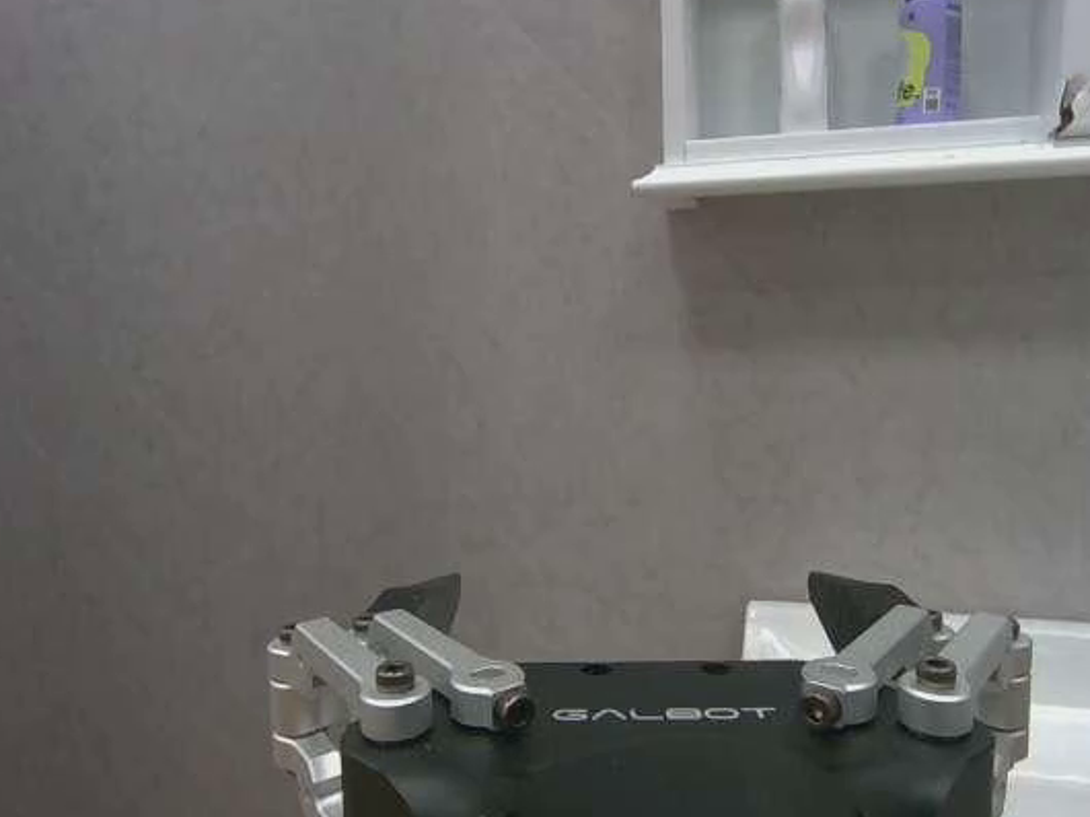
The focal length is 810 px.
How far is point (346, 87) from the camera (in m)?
0.81
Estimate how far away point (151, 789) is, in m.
1.02
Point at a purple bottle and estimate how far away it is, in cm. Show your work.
Pixel: (928, 97)
Endpoints: (903, 40), (961, 40)
Size in the image = 961 - 903 = 58 px
Actual size: about 4.1 cm
Distance from the camera = focal length * actual size / size in the image = 810 * 4.1 / 58 = 57.3 cm
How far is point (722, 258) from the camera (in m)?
0.73
